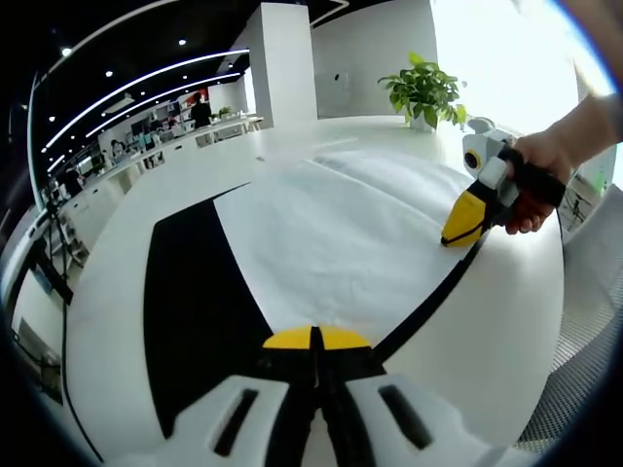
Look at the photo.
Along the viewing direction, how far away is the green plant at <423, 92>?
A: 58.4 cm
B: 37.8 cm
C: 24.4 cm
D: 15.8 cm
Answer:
A
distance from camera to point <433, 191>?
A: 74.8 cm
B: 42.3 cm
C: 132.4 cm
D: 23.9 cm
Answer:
D
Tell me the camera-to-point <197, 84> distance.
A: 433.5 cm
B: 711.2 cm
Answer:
A
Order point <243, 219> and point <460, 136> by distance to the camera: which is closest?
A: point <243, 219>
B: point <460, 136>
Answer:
A
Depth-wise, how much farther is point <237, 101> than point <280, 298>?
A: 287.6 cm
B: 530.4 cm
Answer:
B
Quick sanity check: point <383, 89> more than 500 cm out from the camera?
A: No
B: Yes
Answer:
A
